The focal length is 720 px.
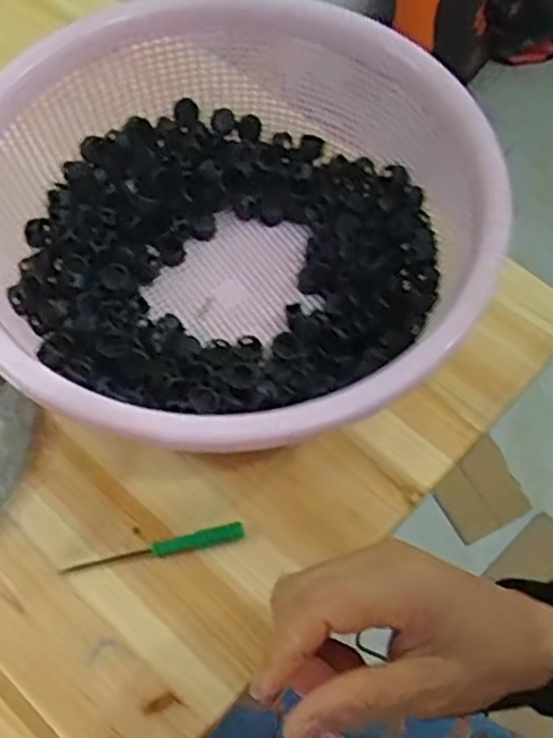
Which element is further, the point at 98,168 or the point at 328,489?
the point at 98,168

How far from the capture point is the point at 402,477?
39.8cm

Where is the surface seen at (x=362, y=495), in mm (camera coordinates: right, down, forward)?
(47, 70, 392)

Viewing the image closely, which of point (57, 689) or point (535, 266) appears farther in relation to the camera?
point (535, 266)

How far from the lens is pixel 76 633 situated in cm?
35.9

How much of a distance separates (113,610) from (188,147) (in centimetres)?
29.0

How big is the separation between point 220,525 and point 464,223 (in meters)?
0.209

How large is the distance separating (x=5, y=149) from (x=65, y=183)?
0.039m

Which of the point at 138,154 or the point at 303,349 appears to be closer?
the point at 303,349

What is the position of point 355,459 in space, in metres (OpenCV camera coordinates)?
(0.044, 0.051, 0.403)

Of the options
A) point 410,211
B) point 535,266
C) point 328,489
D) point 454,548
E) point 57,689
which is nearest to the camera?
point 57,689

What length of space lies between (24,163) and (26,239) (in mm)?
45

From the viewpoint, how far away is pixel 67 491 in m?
0.395

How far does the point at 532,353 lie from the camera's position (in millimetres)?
443

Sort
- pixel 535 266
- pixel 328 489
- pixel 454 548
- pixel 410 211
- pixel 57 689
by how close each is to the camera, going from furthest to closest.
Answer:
pixel 535 266 > pixel 454 548 > pixel 410 211 > pixel 328 489 > pixel 57 689

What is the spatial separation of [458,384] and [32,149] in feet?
0.947

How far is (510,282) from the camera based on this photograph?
1.498 feet

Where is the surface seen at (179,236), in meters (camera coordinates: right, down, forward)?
(-0.062, -0.084, 0.470)

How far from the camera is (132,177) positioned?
0.470 meters

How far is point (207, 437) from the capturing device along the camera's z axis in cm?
30.7

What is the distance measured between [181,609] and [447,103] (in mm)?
301

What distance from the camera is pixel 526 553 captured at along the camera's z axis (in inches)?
46.11

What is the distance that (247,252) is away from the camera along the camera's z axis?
47.6cm
